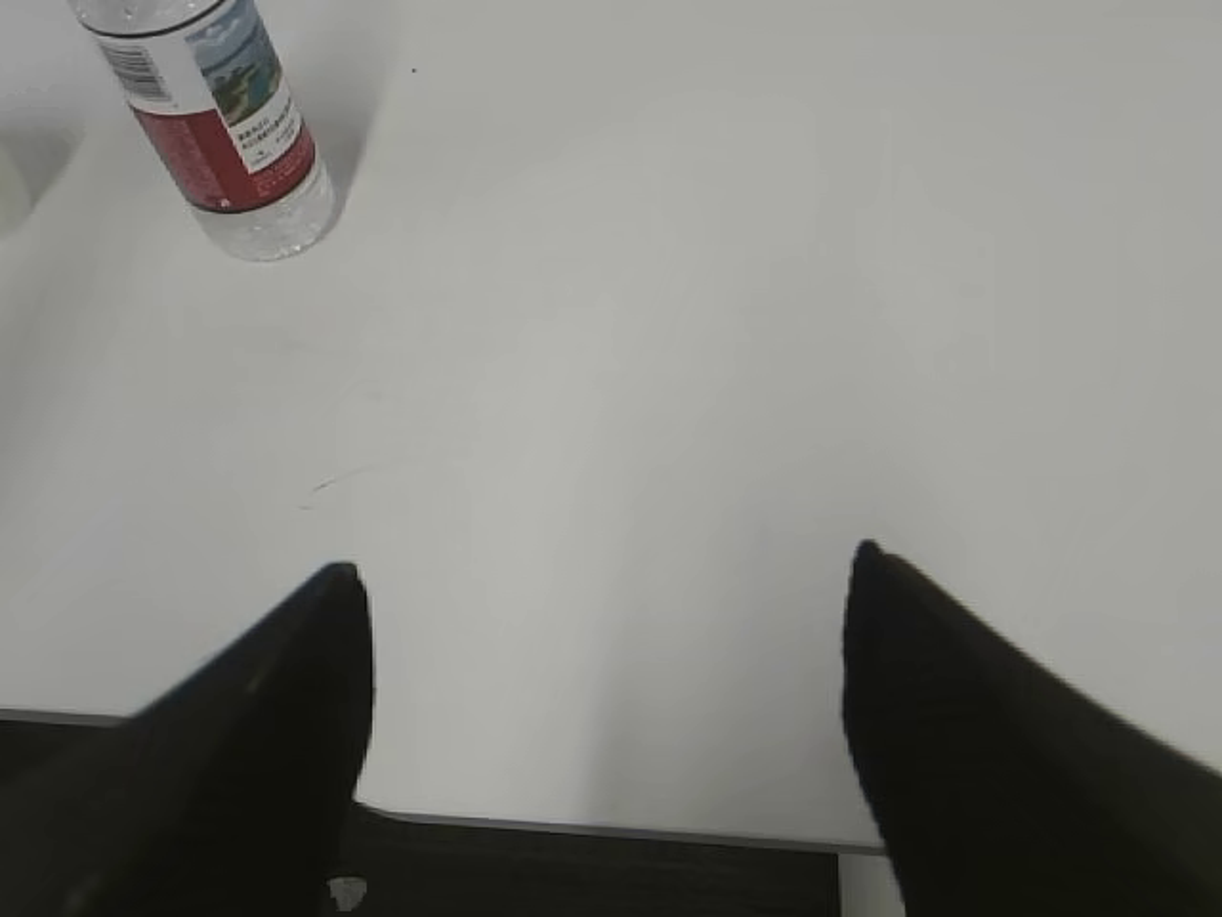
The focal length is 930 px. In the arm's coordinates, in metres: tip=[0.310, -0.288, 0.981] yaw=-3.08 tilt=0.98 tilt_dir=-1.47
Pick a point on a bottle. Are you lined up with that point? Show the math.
Bottle: at (193, 62)
Spot straight below the gripper: (636, 855)
Gap right in the image: about -0.159 m
Gap up in the image: about 0.270 m
Image right, in the arm's axes = (cos(yaw), sin(yaw)) = (cos(-3.08), sin(-3.08)) = (-0.998, -0.062)
Image up, in the arm's axes = (-sin(yaw), cos(yaw)) = (0.062, -0.998)
Move = gap right * image right + gap up * image up = -0.159 * (-0.998, -0.062) + 0.270 * (0.062, -0.998) = (0.175, -0.260) m
Goal = tip + move = (0.310, -0.288) + (0.175, -0.260) = (0.485, -0.548) m
Distance to move = sqrt(0.175^2 + (-0.260)^2) = 0.313 m
Lined up (within 0.02 m)? 0.313 >= 0.02, so no
